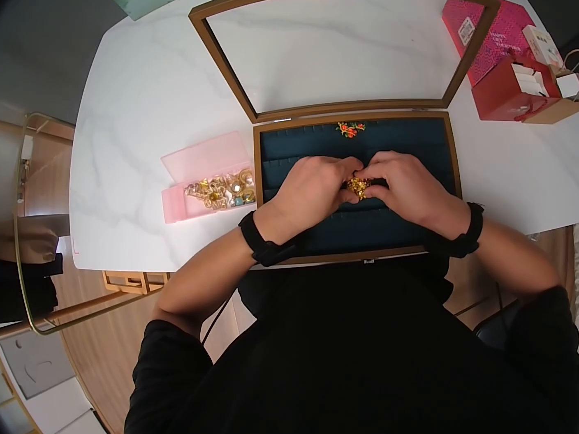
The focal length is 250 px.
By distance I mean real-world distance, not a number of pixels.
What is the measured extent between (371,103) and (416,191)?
180 mm

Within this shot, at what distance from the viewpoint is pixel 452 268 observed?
1004mm

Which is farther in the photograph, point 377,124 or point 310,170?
point 377,124

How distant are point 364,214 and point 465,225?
0.539ft

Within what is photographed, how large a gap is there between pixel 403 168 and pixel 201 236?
38.2 centimetres

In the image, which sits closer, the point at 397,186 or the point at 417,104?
the point at 397,186

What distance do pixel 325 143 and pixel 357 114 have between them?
0.246 ft

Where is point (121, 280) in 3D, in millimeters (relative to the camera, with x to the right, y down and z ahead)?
(-1025, 372, 1238)

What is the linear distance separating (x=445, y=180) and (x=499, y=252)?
0.165 m

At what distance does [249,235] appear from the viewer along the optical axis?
1.077ft

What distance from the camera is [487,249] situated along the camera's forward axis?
0.258 metres

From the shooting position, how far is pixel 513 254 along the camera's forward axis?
0.232 m

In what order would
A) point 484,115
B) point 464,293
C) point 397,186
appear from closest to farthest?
point 397,186, point 484,115, point 464,293

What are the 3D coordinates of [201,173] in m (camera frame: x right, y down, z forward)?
(-0.173, -0.082, 0.466)

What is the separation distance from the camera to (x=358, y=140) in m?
0.399

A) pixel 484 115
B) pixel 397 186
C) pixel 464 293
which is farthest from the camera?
pixel 464 293

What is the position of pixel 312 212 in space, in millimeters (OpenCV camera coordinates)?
(30, -6, 322)

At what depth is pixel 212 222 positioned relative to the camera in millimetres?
469

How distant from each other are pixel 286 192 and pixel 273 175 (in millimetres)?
105

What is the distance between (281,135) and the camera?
43.0 centimetres

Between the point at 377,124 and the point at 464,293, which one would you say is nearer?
the point at 377,124

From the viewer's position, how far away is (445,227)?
279 mm

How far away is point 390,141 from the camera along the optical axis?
1.270 feet
